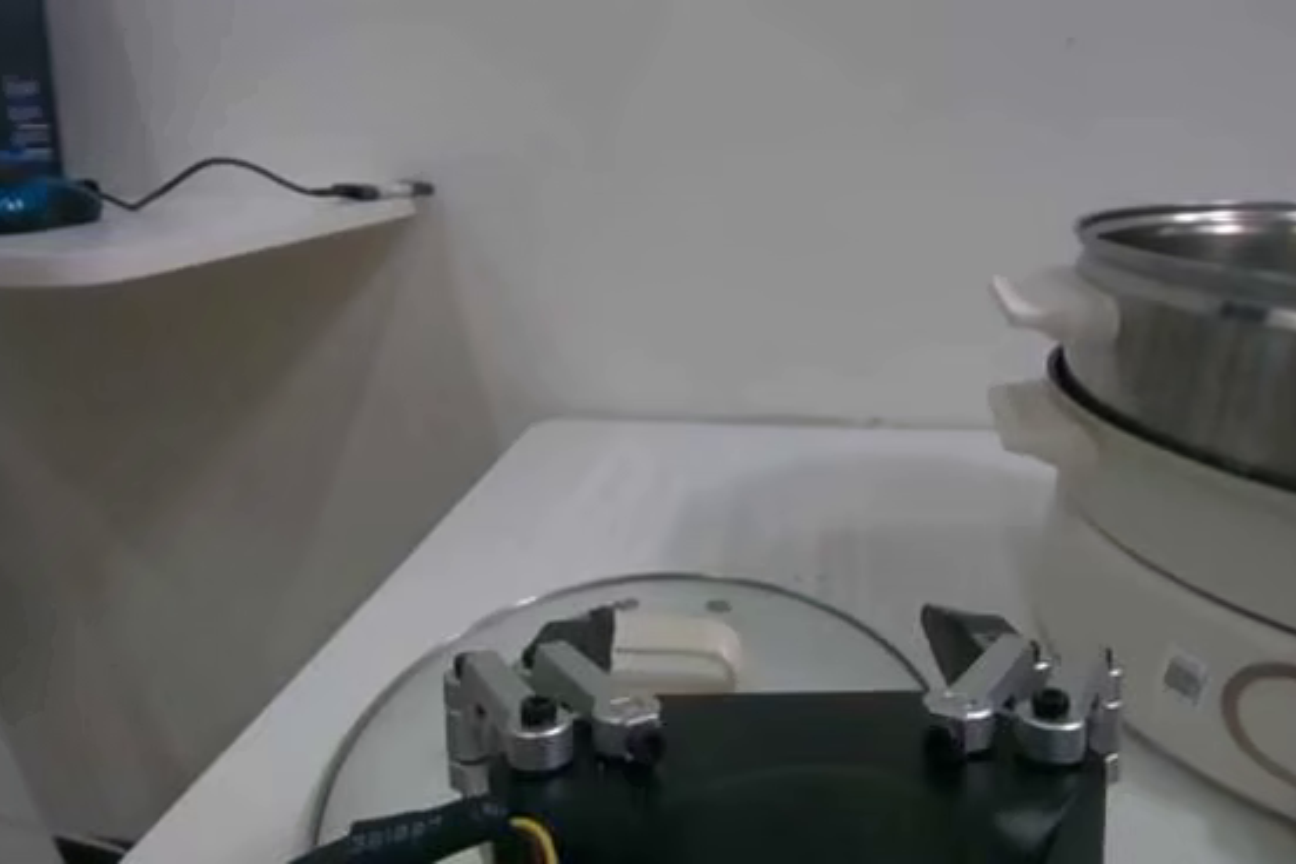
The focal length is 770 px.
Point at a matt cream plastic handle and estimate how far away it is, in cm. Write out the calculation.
Position in the image: (1048, 304)
Edges: (1002, 310), (1114, 303)
Span in pixels = √((1114 − 1002)² + (310 − 303)²) = 112 px
True span ≈ 4.5 cm
Distance = focal length × true span ÷ span in pixels = 770 × 4.5 ÷ 112 = 30.9 cm
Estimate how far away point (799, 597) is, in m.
0.45
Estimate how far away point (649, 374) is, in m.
0.73
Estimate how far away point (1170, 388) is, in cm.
29.4
